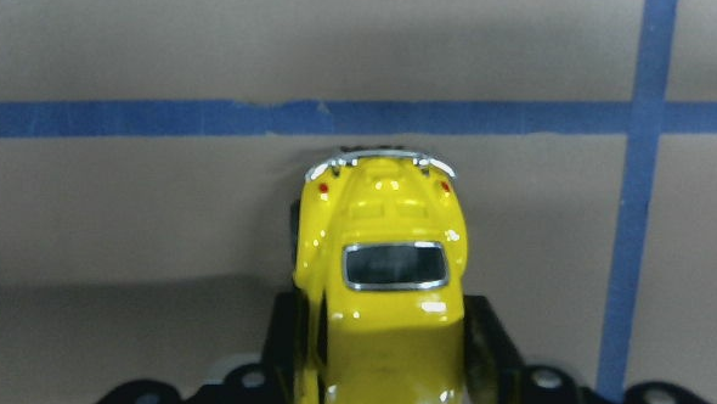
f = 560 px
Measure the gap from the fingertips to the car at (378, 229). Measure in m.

About 0.04 meters straight-line.

